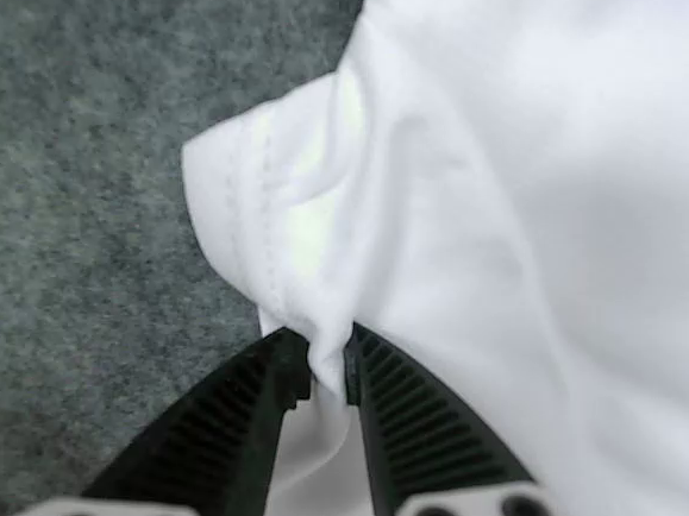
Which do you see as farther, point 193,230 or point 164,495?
point 193,230

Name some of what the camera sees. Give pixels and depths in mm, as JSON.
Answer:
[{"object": "white shirt", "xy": [518, 161], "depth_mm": 105}]

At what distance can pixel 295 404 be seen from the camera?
4.94 inches

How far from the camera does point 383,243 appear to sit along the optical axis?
113 mm

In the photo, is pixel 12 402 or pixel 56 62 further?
pixel 12 402

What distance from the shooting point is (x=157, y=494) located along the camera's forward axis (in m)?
0.080

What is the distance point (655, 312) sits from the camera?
0.388 feet

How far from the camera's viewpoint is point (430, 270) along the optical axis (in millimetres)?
117

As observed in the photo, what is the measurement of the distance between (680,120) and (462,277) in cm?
4.9

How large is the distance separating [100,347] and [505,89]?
0.103 m

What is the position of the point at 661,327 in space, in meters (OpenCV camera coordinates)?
(0.069, 0.015, 0.119)

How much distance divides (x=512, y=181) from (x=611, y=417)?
2.62 inches

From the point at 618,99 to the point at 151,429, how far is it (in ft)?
0.333

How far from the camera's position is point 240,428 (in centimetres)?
9.4

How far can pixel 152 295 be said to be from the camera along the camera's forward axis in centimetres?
11.8

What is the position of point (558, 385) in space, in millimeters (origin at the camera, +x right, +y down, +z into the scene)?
(51, 30, 129)

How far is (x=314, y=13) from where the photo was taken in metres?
0.093

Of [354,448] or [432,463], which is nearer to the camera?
[432,463]
